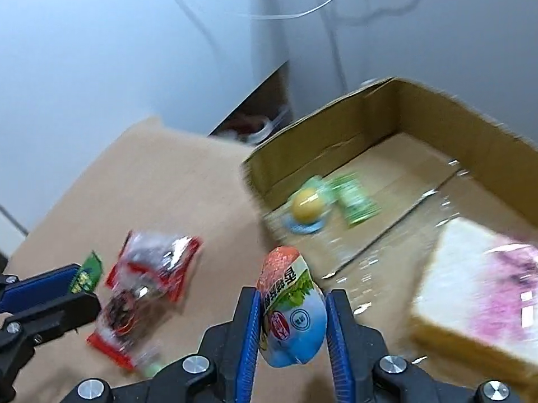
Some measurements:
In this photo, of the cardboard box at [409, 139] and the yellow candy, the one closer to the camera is the yellow candy.
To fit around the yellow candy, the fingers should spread 2.6cm.
